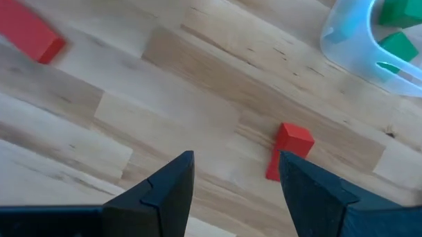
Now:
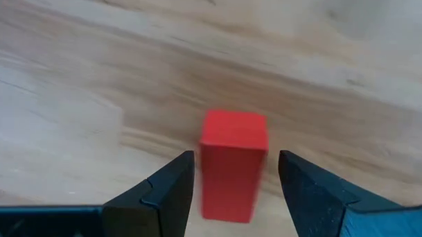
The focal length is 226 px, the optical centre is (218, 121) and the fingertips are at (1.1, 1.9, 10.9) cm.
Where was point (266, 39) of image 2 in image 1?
[315, 96]
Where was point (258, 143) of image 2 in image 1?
[309, 139]
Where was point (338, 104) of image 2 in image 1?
[340, 130]
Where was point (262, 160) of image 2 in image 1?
[312, 147]
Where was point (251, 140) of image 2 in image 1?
[305, 137]
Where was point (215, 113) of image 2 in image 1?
[289, 124]
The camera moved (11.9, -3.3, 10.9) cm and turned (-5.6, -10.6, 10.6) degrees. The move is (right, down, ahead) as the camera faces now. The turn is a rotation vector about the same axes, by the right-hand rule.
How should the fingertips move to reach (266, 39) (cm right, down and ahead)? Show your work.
In image 1: (315, 96)
Lens distortion: small
With the camera's turn undone = (315, 96) rotated by (5.6, 10.6, -10.6) degrees = (362, 46)
Shift in x = 362 - 266 = 96 px
Pixels from centre = 362 - 218 = 144 px
Depth = (focal length × move right - pixels from centre × move ahead) / shift = (226 × 11.9 - 144 × 10.9) / 96 = (2689.4 - 1569.6) / 96 = 1119.8 / 96 = 11.7 cm
Right of the camera = (x - centre x) × depth / focal length = (266 - 218) × 11.7 / 226 = 2.5 cm
Down from the camera = (y - centre y) × depth / focal length = (39 - 121) × 11.7 / 226 = -4.2 cm
Offset = (right, down, depth) - fingertips = (2.5, -4.2, 11.7) - (1.1, 1.9, 10.9) = (1.4, -6.1, 0.8) cm
Between the fingers? no
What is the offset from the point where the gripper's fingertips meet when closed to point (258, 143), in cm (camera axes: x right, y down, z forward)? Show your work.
In image 1: (309, 139)
Lens distortion: small
With the camera's turn undone = (309, 139) rotated by (5.6, 10.6, -10.6) degrees = (362, 95)
Shift in x = 362 - 258 = 104 px
Pixels from centre = 362 - 218 = 144 px
Depth = (focal length × move right - pixels from centre × move ahead) / shift = (226 × 11.9 - 144 × 10.9) / 104 = (2689.4 - 1569.6) / 104 = 1119.8 / 104 = 10.8 cm
Right of the camera = (x - centre x) × depth / focal length = (258 - 218) × 10.8 / 226 = 1.9 cm
Down from the camera = (y - centre y) × depth / focal length = (143 - 121) × 10.8 / 226 = 1.1 cm
Offset = (right, down, depth) - fingertips = (1.9, 1.1, 10.8) - (1.1, 1.9, 10.9) = (0.8, -0.8, -0.1) cm
Between the fingers? yes
